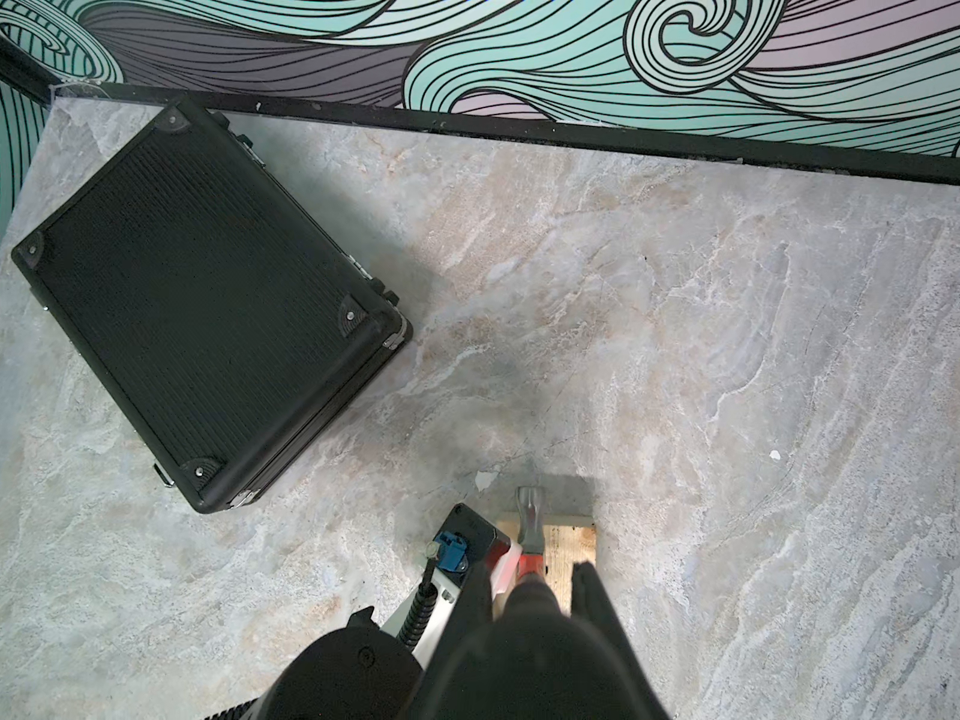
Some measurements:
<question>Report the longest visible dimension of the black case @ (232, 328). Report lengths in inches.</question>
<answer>12.0 in</answer>
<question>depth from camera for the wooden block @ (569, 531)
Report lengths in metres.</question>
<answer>0.316 m</answer>
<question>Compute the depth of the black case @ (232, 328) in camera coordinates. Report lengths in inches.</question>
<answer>13.1 in</answer>
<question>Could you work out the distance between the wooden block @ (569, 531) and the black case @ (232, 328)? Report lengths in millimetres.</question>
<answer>315 mm</answer>
